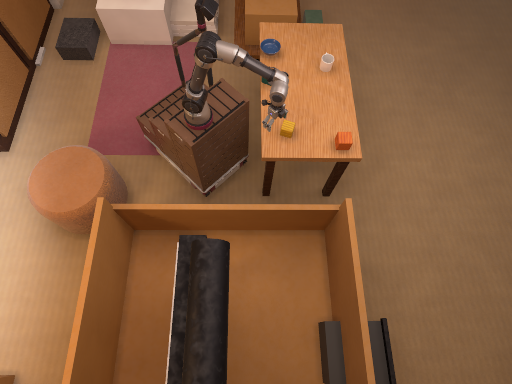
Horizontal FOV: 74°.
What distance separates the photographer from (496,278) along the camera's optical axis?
2.645m

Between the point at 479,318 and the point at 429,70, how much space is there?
2.385 m

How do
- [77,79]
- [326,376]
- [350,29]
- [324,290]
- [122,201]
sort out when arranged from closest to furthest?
[326,376]
[324,290]
[122,201]
[77,79]
[350,29]

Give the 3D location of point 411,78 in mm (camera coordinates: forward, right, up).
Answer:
(3419, 1570, 1146)

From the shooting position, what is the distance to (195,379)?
128.9 centimetres

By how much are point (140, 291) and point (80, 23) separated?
8.886 feet

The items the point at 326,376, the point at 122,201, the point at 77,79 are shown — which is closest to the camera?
the point at 326,376

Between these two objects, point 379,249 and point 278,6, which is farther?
point 278,6

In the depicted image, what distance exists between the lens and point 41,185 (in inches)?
93.91

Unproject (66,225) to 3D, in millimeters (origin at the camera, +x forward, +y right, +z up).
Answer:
(2458, -1375, -243)

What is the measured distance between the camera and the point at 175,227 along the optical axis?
2.616 m

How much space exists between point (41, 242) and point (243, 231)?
5.184 ft

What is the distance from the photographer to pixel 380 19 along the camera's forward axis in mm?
3739

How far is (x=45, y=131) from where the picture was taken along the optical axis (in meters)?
3.045

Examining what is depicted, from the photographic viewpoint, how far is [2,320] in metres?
2.418

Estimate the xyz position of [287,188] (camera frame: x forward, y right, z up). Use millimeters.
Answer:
(2895, 269, 30)

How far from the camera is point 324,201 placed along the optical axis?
2.858m

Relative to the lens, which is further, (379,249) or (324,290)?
(379,249)

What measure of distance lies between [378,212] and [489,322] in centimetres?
111.3

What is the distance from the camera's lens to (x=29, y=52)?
125.14 inches

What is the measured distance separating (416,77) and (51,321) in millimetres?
3858

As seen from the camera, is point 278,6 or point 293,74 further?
point 278,6

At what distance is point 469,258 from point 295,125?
5.877ft
